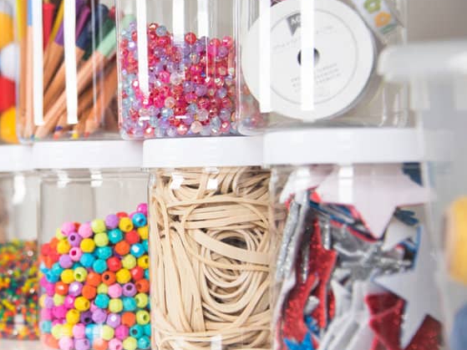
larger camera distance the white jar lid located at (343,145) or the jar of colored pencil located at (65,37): jar of colored pencil
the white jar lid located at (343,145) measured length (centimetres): 8.0
